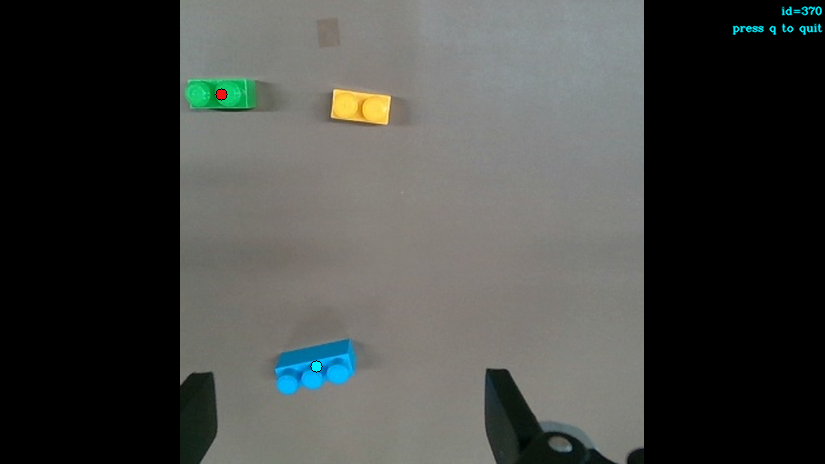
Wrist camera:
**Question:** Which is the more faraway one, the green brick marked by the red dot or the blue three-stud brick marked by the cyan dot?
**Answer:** The blue three-stud brick

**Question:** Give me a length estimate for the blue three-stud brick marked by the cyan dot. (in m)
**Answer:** 0.101 m

